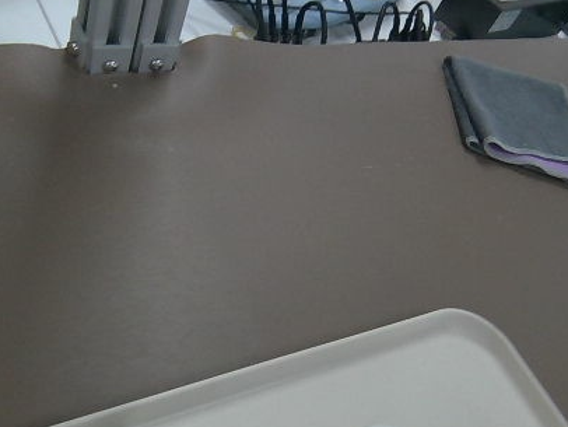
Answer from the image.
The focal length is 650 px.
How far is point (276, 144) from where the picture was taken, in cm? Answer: 45.5 cm.
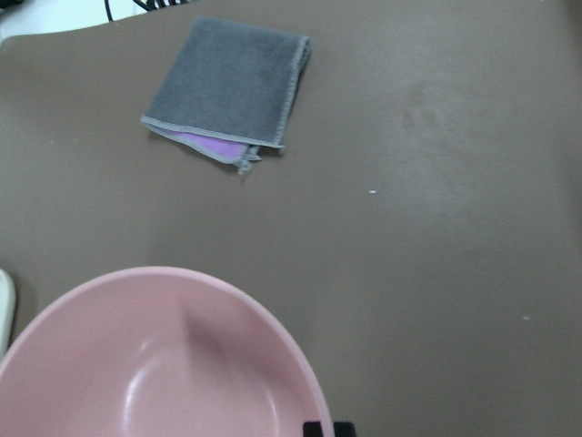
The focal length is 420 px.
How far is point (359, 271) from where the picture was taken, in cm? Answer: 30.2 cm.
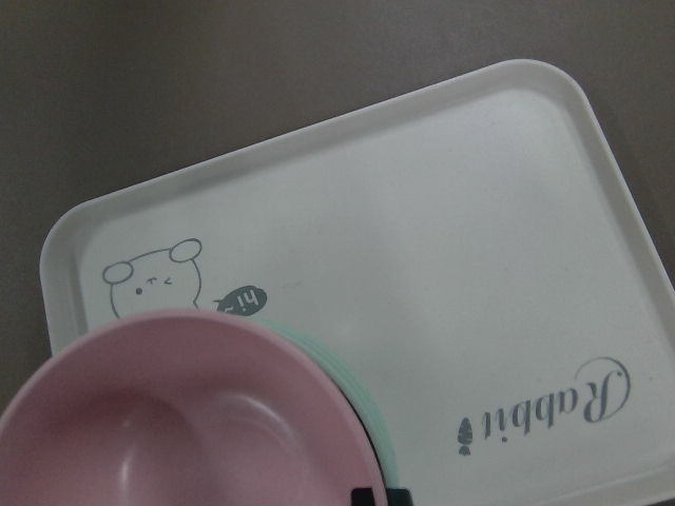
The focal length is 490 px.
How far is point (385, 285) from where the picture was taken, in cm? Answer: 25.6 cm.
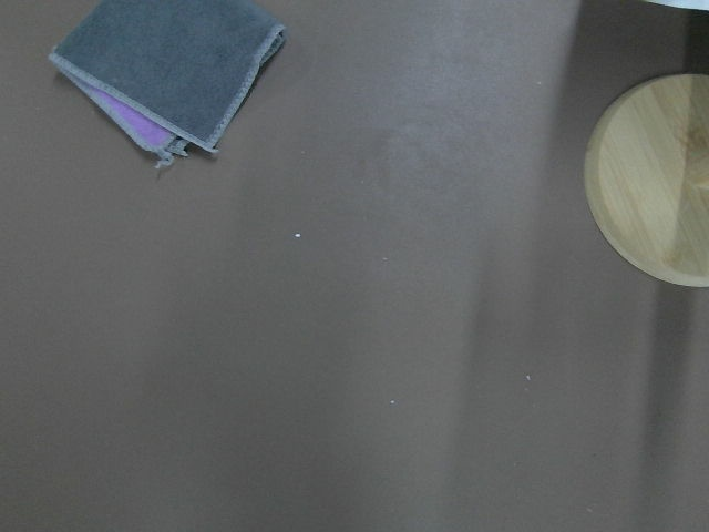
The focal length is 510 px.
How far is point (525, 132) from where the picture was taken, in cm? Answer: 36.6 cm.
